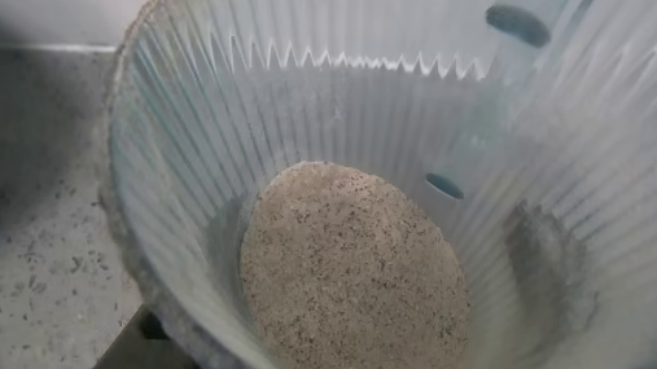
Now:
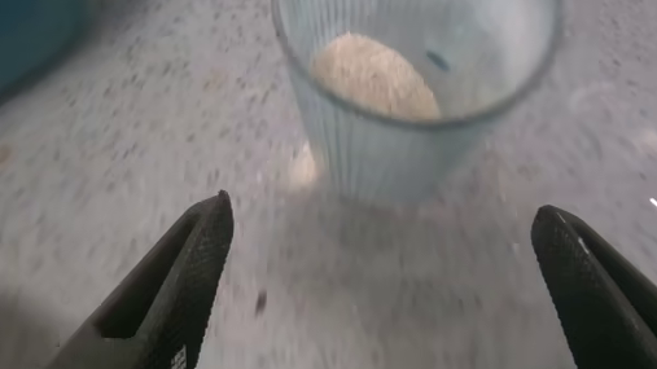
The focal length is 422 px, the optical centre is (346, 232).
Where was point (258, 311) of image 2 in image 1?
out of view
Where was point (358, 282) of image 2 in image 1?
out of view
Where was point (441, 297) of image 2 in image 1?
out of view
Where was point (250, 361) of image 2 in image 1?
out of view
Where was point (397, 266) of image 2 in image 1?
out of view
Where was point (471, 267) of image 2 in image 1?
out of view
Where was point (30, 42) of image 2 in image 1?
out of view
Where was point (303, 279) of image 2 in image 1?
out of view
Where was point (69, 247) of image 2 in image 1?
out of view
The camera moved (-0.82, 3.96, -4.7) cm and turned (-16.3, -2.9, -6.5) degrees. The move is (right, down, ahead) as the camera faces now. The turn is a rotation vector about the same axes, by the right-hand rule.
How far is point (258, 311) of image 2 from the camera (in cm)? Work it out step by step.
In image 1: out of view, so can't triangulate
Depth ≈ 20.5 cm
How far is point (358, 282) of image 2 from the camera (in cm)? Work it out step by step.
In image 1: out of view, so can't triangulate
Depth ≈ 20.9 cm
